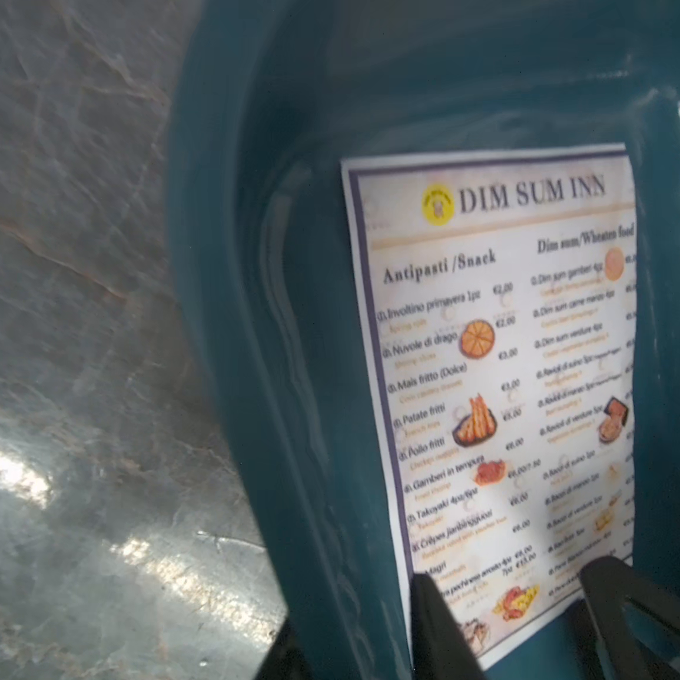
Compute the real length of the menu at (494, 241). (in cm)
About 19.2 cm
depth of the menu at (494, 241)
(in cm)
About 13.6 cm
